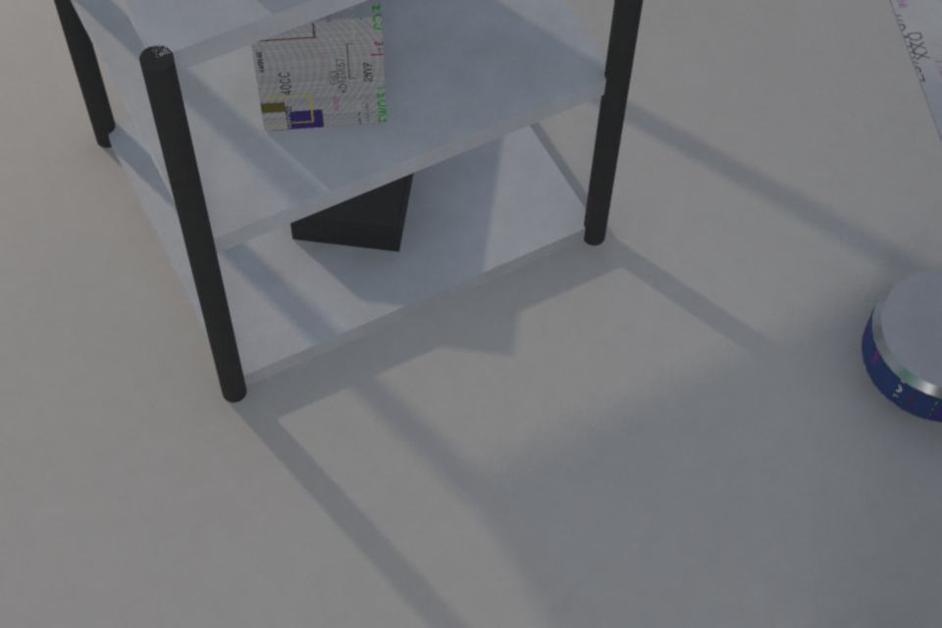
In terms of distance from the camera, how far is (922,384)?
0.87 m

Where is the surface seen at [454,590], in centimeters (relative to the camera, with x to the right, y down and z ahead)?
(-0.8, 14.4, 83.9)

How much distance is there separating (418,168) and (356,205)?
11.5 cm

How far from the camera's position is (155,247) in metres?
0.94

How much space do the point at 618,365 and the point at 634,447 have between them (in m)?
0.05

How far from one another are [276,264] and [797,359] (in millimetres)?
302

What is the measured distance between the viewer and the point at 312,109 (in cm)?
79.1

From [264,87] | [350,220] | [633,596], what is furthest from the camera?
[350,220]

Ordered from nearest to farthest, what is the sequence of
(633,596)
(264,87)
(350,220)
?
(264,87)
(633,596)
(350,220)

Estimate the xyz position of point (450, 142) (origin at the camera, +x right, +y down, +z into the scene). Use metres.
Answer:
(-0.010, -0.085, 0.801)

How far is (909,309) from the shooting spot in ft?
2.92

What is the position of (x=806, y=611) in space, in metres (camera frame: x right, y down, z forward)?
(0.174, 0.155, 0.837)

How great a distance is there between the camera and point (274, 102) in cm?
78.3

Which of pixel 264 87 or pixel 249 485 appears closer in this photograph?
pixel 264 87

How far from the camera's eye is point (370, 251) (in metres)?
0.93

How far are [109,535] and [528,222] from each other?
11.69 inches

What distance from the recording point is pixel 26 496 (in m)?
0.86

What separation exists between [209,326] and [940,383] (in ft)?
1.28

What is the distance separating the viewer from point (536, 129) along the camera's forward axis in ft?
3.26

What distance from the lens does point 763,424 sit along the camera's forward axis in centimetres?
89.2

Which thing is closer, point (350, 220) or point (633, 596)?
point (633, 596)

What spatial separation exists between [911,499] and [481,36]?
339mm
